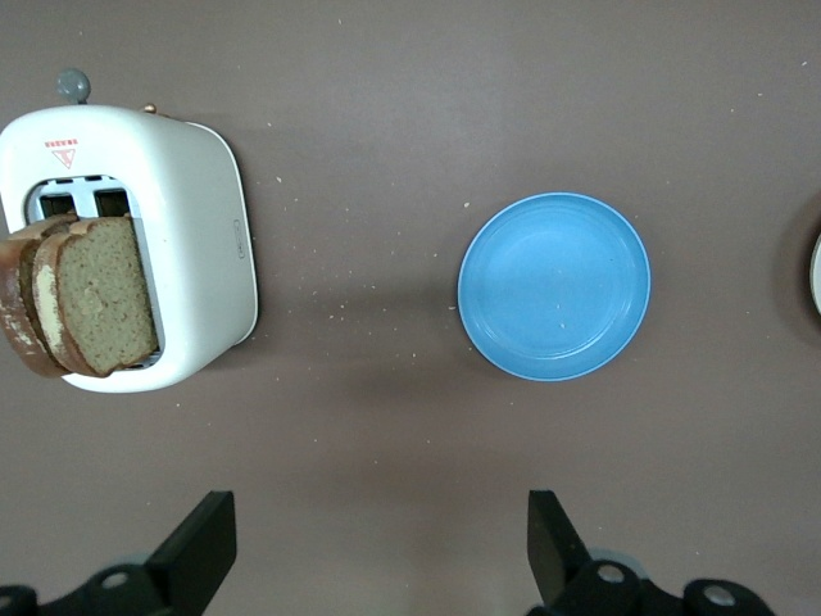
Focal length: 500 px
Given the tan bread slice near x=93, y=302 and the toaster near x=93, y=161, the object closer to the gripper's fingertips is the tan bread slice.
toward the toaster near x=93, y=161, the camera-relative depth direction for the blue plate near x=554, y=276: closer
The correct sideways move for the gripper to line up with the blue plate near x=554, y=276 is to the right.
